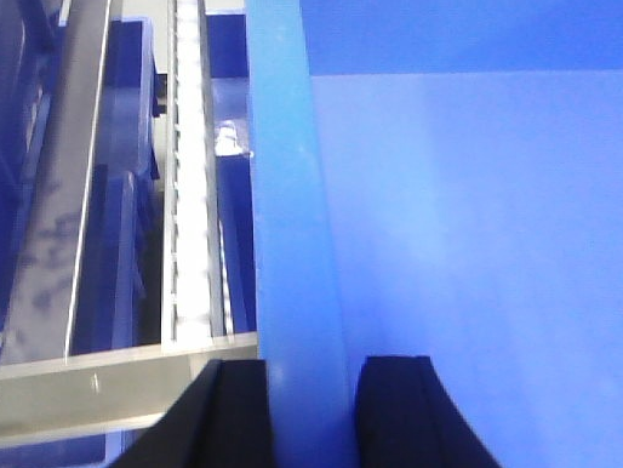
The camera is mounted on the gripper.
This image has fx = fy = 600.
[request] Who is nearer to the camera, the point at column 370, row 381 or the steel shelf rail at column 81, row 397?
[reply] I'd say the point at column 370, row 381.
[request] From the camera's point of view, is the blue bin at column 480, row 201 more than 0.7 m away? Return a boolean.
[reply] false
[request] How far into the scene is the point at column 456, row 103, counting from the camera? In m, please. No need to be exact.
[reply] About 0.35 m from the camera.
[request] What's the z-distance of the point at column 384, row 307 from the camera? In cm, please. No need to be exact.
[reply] I'd estimate 29 cm.
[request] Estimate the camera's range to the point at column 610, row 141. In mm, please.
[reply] Looks like 339 mm.
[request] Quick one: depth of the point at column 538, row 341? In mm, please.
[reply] I'd say 286 mm.
